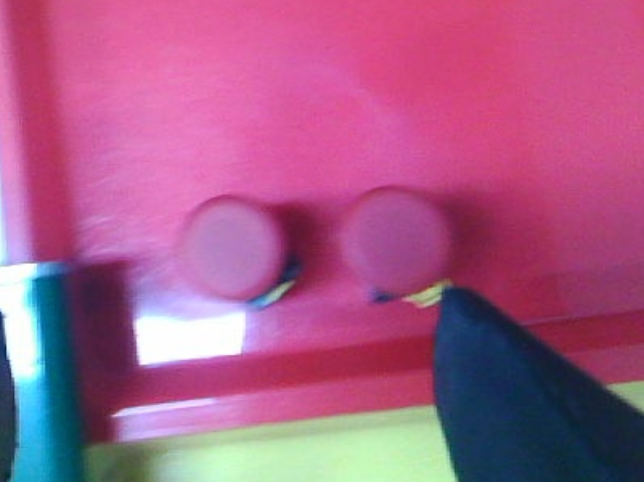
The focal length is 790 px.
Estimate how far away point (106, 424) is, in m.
0.313
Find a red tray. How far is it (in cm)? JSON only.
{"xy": [468, 8], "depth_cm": 35.5}
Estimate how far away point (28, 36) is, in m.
0.358
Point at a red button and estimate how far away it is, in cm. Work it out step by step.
Position in the image: (232, 249)
Edge pixels: (184, 231), (284, 265)
Apparent size = sqrt((284 - 184)^2 + (265 - 231)^2) = 106 px
Actual size: about 3.7 cm
Distance from the camera = focal length * actual size / apparent size = 790 * 3.7 / 106 = 27.6 cm
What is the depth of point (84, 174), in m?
0.364
